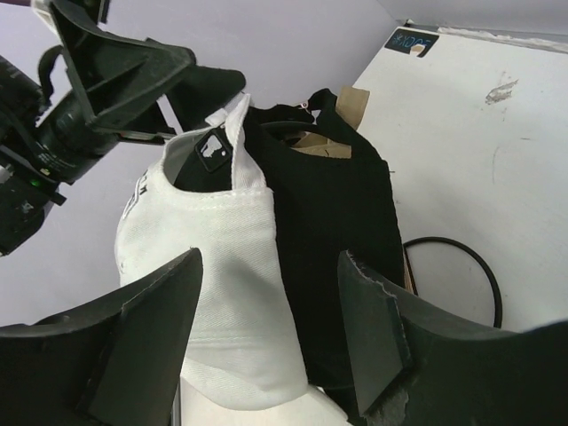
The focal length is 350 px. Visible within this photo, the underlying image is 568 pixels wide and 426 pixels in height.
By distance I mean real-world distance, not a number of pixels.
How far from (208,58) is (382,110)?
285mm

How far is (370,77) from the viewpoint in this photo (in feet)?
1.84

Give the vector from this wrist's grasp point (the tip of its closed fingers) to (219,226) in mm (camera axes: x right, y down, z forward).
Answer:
(-24, -13, 14)

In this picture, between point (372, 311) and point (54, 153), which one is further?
point (54, 153)

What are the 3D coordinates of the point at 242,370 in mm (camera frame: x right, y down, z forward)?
(-22, 80, 181)

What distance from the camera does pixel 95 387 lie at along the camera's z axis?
0.07 meters

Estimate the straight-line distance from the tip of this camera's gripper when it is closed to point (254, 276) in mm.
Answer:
18

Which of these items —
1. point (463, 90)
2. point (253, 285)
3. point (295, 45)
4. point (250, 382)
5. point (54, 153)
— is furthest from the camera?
point (295, 45)

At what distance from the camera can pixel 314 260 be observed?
0.594 ft

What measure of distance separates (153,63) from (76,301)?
694 mm

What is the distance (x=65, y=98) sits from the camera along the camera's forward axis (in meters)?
0.29

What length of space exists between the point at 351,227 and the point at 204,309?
0.08 m

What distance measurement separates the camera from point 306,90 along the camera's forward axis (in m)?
0.62

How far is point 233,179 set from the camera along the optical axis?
0.544 feet

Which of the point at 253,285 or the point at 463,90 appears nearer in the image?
the point at 253,285

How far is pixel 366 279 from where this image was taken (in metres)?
0.11

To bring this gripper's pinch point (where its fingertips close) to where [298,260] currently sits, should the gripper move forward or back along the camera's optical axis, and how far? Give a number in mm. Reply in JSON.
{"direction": "forward", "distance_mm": 33}

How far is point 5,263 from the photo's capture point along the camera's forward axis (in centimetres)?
65.8

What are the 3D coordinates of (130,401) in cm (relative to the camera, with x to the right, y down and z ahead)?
(-3.6, 4.4, 8.2)

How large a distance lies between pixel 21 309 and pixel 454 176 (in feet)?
2.79

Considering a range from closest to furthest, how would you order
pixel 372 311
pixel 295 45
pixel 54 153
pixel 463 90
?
pixel 372 311, pixel 54 153, pixel 463 90, pixel 295 45

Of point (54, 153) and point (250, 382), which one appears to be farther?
point (54, 153)

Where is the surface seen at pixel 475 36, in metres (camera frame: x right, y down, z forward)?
(0.236, -0.224, 0.424)

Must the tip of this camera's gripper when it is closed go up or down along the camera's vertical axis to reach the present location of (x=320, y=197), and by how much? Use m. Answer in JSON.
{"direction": "up", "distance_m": 0.027}

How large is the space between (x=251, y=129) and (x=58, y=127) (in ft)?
0.68

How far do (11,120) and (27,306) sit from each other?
0.60 meters

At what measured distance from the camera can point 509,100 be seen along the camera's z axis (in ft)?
1.13
